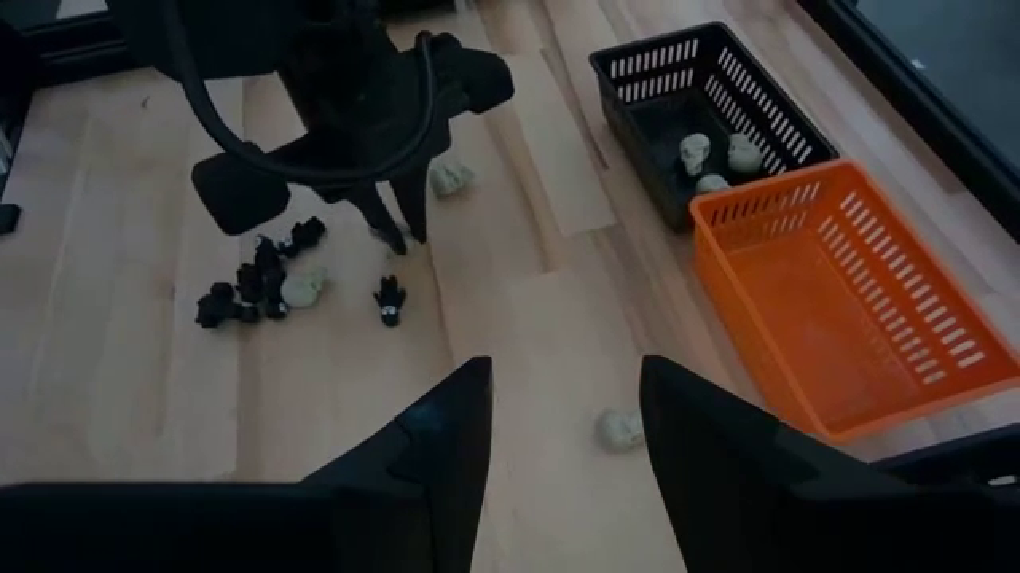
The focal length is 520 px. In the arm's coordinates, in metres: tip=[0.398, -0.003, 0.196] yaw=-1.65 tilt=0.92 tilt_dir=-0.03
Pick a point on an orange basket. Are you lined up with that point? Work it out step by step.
Orange basket: pixel (869, 344)
Where the gripper would land if lowered vertically: (554, 520)
Gap right in the picture ≈ 0.199 m
Gap up in the picture ≈ 0.099 m
Picture right, in the arm's axes = (cos(yaw), sin(yaw)) = (cos(-1.65), sin(-1.65)) = (-0.079, -0.997)
Picture up, in the arm's axes = (-sin(yaw), cos(yaw)) = (0.997, -0.079)
Move = gap right × picture right + gap up × picture up = 0.199 × (-0.079, -0.997) + 0.099 × (0.997, -0.079) = (0.083, -0.206) m
Target = tip + move = (0.398, -0.003) + (0.083, -0.206) = (0.481, -0.209) m
Length of the move = √(0.083² + (-0.206)²) = 0.222 m
Lined up (within 0.02 m)? 0.222 ≥ 0.02, so no
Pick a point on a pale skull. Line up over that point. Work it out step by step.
Pale skull: pixel (695, 145)
Where the gripper would land if lowered vertically: (554, 520)
Gap right in the picture ≈ 0.112 m
Gap up in the picture ≈ 0.250 m
Picture right, in the arm's axes = (cos(yaw), sin(yaw)) = (cos(-1.65), sin(-1.65)) = (-0.079, -0.997)
Picture up, in the arm's axes = (-sin(yaw), cos(yaw)) = (0.997, -0.079)
Move = gap right × picture right + gap up × picture up = 0.112 × (-0.079, -0.997) + 0.250 × (0.997, -0.079) = (0.240, -0.131) m
Target = tip + move = (0.398, -0.003) + (0.240, -0.131) = (0.638, -0.134) m
Length of the move = √(0.240² + (-0.131)²) = 0.273 m
Lined up to begin with (within 0.02 m)? 0.273 ≥ 0.02, so no
